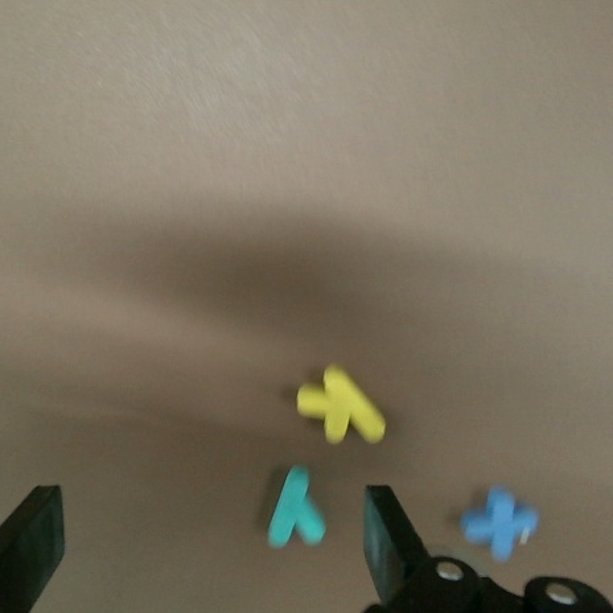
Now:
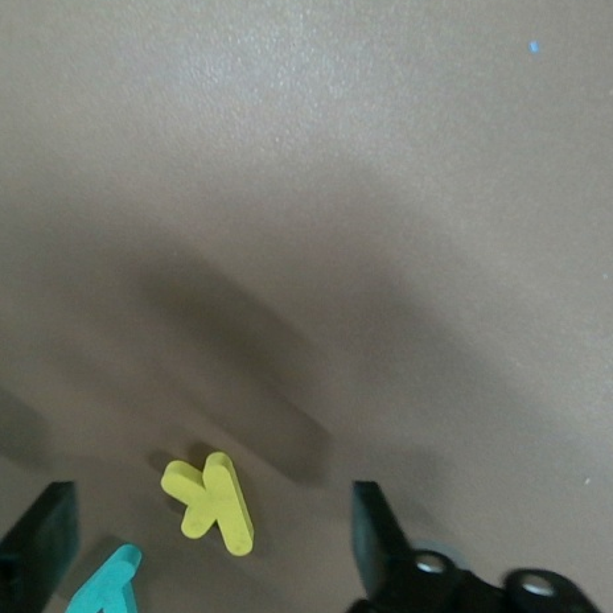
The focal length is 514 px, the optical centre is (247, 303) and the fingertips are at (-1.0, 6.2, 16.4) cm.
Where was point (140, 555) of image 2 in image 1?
[307, 470]
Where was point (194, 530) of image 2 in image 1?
[337, 432]
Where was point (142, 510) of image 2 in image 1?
[293, 436]
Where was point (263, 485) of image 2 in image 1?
[373, 375]
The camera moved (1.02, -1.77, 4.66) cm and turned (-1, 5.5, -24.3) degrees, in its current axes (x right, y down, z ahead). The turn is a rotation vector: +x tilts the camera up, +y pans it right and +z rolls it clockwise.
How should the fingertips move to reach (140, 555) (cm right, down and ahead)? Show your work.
In image 1: (307, 470)
Lens distortion: small
Without the rotation = (307, 470) rotated by (1, -5.5, 24.3) degrees = (187, 460)
Shift in y = 460 - 555 = -95 px
Pixels from centre = 460 - 303 = 157 px
Depth = (focal length * move down - pixels from centre * move ahead) / shift = (514 * (-1.77) - 157 * 4.66) / (-95) = (-909.78 - 731.62) / (-95) = -1641.4 / (-95) = 17.3 cm
Right of the camera = (x - centre x) * depth / focal length = (140 - 247) * 17.3 / 514 = -3.6 cm
Down from the camera = (y - centre y) * depth / focal length = (555 - 303) * 17.3 / 514 = 8.5 cm
Offset = (right, down, depth) - fingertips = (-3.6, 8.5, 17.3) - (-1.0, 6.2, 16.4) = (-2.6, 2.3, 0.9) cm
Between the fingers? no
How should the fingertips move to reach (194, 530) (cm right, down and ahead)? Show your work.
In image 1: (337, 432)
Lens distortion: small
Without the rotation = (337, 432) rotated by (1, -5.5, 24.3) degrees = (230, 437)
Shift in y = 437 - 530 = -93 px
Pixels from centre = 437 - 303 = 134 px
Depth = (focal length * move down - pixels from centre * move ahead) / shift = (514 * (-1.77) - 134 * 4.66) / (-93) = (-909.78 - 624.44) / (-93) = -1534.22 / (-93) = 16.5 cm
Right of the camera = (x - centre x) * depth / focal length = (194 - 247) * 16.5 / 514 = -1.7 cm
Down from the camera = (y - centre y) * depth / focal length = (530 - 303) * 16.5 / 514 = 7.3 cm
Offset = (right, down, depth) - fingertips = (-1.7, 7.3, 16.5) - (-1.0, 6.2, 16.4) = (-0.7, 1.1, 0.1) cm
Between the fingers? maybe
